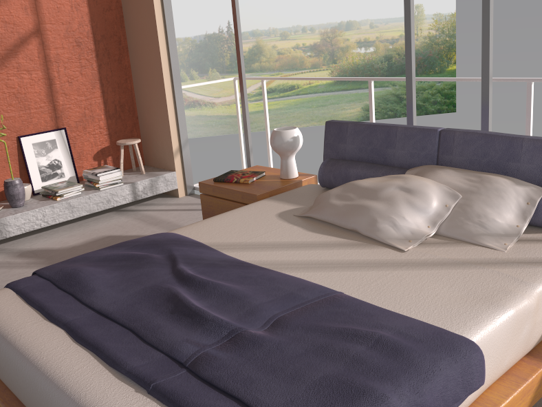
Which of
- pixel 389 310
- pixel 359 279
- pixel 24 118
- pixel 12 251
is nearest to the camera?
pixel 389 310

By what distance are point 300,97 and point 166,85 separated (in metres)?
17.3

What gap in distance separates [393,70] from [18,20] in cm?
1894

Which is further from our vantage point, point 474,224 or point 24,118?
point 24,118

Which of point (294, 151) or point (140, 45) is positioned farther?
point (140, 45)

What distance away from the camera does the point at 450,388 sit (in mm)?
1848

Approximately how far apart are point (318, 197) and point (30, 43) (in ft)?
11.5

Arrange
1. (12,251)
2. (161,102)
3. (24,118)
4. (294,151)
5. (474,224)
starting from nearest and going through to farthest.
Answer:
(474,224), (294,151), (12,251), (24,118), (161,102)

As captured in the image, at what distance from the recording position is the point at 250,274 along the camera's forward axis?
2579 millimetres

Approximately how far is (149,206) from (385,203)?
133 inches

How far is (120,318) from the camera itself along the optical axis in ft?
7.46

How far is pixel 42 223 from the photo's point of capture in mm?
5166

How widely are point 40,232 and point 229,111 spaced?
58.3ft

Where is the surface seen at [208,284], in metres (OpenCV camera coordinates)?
(-0.25, 0.32, 2.43)

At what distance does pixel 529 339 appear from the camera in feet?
7.52

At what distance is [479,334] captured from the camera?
205 cm

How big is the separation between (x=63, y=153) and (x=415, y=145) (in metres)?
3.60

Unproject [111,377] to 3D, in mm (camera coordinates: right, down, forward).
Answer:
(-507, 554, 1935)

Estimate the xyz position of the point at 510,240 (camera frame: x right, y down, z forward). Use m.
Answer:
(1.05, 0.16, 2.71)

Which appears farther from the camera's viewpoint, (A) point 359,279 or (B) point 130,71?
(B) point 130,71

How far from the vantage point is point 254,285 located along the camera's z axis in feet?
8.07

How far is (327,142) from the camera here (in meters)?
3.95

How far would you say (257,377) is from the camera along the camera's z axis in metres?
1.82
